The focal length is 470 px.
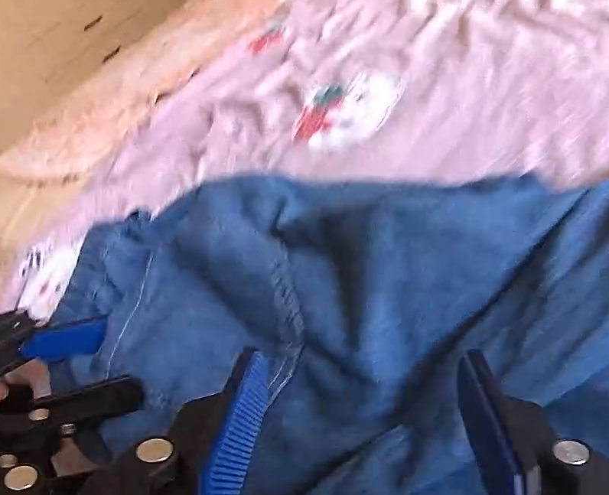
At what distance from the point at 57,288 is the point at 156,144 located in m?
0.186

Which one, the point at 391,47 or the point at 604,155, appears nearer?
the point at 604,155

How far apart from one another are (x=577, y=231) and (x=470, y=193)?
0.043 m

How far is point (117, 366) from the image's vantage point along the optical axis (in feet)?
0.727

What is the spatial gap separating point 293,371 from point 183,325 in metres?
0.064

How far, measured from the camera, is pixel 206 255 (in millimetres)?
234

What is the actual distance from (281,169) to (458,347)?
0.690 ft

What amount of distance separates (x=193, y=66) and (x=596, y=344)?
76.2 centimetres

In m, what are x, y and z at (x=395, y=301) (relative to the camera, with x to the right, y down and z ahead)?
(0.032, 0.019, 0.163)

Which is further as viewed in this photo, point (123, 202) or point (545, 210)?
point (123, 202)

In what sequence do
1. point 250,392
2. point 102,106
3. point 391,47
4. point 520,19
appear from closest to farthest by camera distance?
1. point 250,392
2. point 520,19
3. point 391,47
4. point 102,106

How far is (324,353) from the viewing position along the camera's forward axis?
7.12 inches

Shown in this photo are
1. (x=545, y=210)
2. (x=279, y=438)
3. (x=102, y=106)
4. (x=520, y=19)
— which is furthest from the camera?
(x=102, y=106)

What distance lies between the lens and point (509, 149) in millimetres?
243

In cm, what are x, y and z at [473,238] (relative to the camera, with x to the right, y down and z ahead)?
(5.9, -0.3, 15.7)

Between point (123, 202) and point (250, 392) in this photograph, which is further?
point (123, 202)

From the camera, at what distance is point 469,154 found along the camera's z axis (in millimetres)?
255

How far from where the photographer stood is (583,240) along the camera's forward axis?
14.2cm

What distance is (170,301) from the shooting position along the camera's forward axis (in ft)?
0.761

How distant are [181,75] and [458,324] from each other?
0.701 metres

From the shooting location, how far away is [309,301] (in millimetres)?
190

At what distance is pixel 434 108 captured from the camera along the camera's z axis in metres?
0.299

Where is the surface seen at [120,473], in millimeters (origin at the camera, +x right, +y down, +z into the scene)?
(-33, 39, 71)
